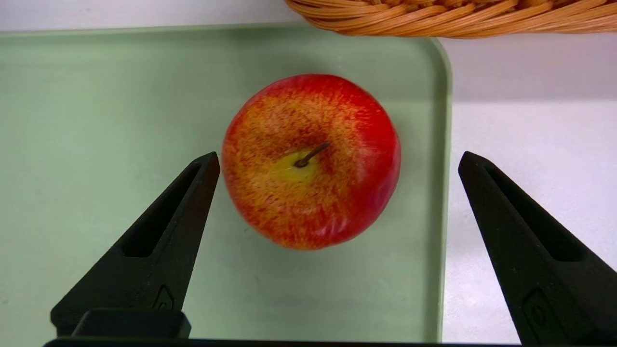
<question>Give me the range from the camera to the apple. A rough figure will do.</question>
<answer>0.12 m.</answer>
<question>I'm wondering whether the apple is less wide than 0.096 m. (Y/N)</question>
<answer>Y.</answer>
